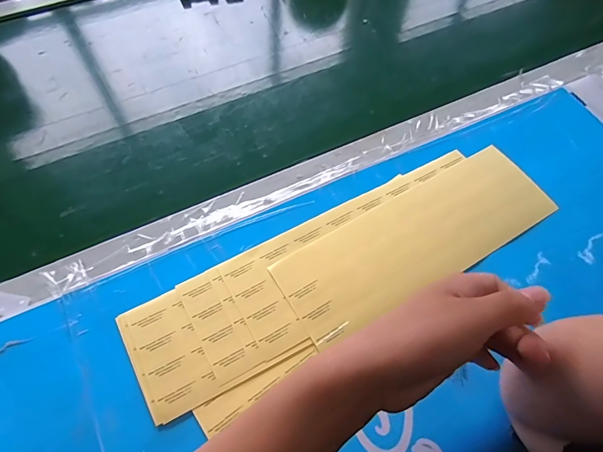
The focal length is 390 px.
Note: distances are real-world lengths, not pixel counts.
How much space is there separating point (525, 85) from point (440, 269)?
0.308 meters

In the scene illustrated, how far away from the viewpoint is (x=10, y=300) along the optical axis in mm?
357

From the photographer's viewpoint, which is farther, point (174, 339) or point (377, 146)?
point (377, 146)

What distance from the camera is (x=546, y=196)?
1.404 feet

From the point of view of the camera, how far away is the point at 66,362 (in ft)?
1.060

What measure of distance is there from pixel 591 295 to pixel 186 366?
0.382 metres

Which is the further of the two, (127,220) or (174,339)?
(127,220)

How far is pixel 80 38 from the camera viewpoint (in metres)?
0.540

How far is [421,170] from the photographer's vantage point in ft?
1.417

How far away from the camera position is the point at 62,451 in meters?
0.298

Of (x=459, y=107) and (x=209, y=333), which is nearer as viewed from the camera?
(x=209, y=333)

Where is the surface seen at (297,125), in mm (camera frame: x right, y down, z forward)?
(-5, -122, 477)

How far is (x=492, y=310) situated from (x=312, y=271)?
0.182 metres

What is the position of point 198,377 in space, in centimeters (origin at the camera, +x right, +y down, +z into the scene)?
(-8.5, 12.5, 32.4)

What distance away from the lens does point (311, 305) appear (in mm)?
355

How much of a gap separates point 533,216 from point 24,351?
0.497m

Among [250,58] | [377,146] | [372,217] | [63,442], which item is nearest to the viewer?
[63,442]

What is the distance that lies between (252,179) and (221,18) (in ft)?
0.954

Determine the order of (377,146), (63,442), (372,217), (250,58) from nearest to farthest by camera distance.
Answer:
(63,442)
(372,217)
(377,146)
(250,58)

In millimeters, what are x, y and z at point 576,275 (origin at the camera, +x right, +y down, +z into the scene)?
(271, 49, 393)

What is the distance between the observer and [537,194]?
430 millimetres

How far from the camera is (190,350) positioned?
33.3cm

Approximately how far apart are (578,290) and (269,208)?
0.312 metres
